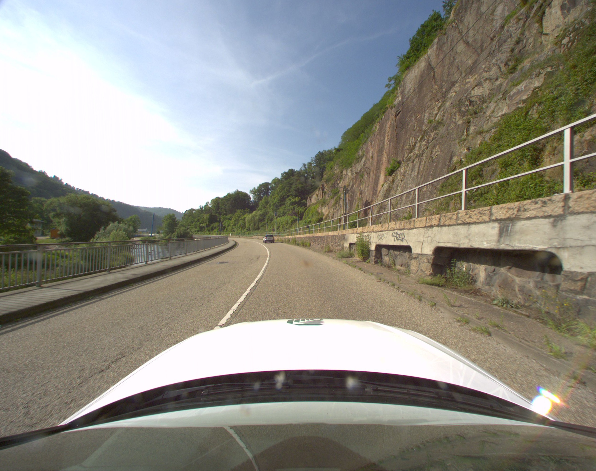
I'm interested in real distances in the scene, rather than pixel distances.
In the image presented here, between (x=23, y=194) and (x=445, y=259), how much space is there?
54.3m

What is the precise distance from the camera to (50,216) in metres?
64.9

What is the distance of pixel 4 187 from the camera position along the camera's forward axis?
32.1 metres

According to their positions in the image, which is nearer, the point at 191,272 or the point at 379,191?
the point at 191,272

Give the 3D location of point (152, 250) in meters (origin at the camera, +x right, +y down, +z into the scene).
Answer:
(-7.85, 0.85, 11.70)

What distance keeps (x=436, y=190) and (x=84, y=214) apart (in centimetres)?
9029

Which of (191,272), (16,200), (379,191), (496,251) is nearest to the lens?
(496,251)

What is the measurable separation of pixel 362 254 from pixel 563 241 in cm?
785

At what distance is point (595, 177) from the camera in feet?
29.4

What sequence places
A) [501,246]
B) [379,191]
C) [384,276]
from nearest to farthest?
[501,246] → [384,276] → [379,191]

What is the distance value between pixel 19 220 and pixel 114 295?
49.1 m

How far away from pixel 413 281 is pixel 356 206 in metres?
32.6

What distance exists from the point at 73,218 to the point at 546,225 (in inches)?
3917

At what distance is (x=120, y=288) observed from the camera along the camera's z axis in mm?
7222

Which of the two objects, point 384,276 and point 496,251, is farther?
point 384,276

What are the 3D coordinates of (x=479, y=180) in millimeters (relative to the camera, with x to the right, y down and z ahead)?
(10754, -3203, 13540)

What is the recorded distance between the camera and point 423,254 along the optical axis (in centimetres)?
667

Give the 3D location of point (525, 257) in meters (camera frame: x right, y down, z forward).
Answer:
(4.32, 0.44, 4.32)

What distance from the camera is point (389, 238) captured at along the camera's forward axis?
884 cm

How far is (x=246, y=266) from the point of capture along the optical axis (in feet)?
38.1

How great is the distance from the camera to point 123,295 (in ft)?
20.7

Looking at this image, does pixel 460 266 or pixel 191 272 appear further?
pixel 191 272

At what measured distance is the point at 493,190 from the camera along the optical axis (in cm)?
1230
